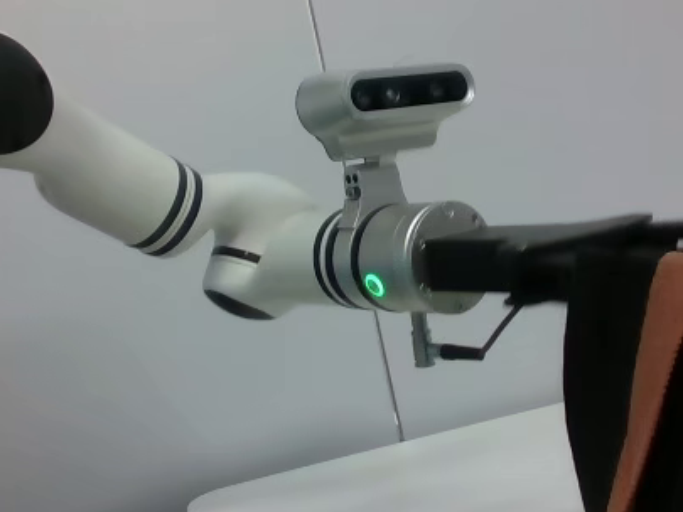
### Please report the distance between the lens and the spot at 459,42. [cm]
89.3 centimetres

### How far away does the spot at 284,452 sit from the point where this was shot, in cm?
89.9 centimetres

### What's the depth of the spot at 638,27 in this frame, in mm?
914 millimetres

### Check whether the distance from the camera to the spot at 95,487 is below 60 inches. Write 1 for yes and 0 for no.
1

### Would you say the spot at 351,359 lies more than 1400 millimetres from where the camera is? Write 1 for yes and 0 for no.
0

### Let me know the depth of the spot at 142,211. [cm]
58.0 centimetres

